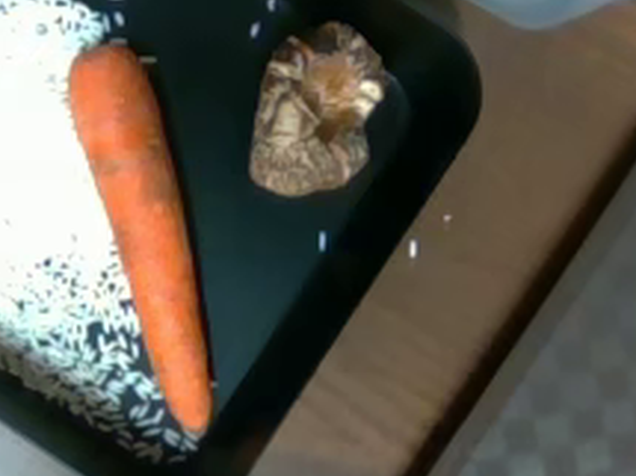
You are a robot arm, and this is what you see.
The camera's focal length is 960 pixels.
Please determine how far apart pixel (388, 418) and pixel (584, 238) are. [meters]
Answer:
0.098 m
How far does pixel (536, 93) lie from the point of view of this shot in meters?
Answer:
0.379 m
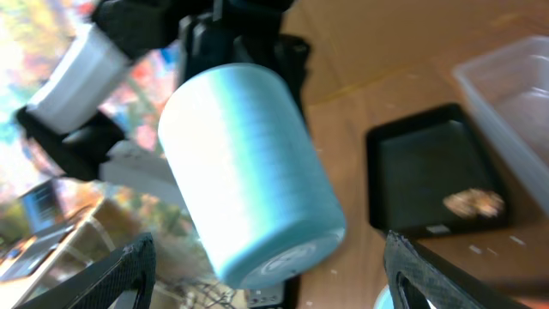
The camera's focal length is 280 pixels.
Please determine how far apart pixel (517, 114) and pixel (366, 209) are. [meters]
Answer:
0.312 m
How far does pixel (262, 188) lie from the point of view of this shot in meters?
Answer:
0.101 m
